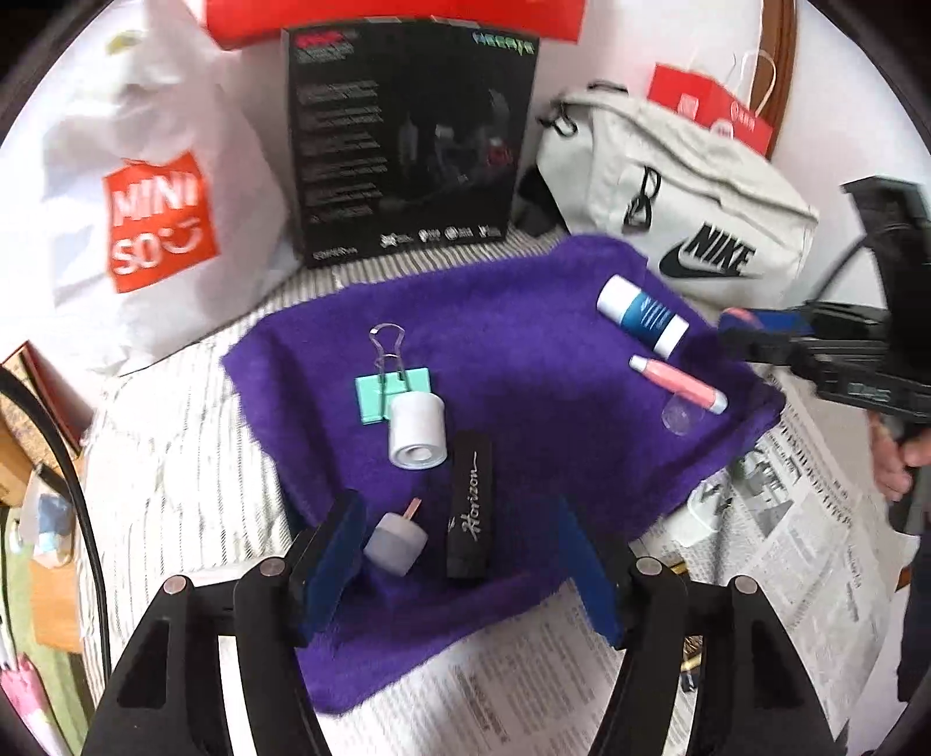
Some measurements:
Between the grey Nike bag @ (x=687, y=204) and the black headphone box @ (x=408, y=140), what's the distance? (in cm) Roughly 27.1cm.
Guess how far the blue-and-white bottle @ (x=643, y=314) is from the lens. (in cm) It's roughly 24.8cm from the lens.
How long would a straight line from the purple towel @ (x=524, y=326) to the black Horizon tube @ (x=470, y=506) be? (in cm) I get 15.4cm.
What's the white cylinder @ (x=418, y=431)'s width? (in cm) About 2.9cm across.
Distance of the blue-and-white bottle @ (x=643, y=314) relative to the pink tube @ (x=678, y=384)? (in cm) About 6.1cm apart.
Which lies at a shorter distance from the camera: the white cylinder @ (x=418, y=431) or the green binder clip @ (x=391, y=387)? The white cylinder is nearer.
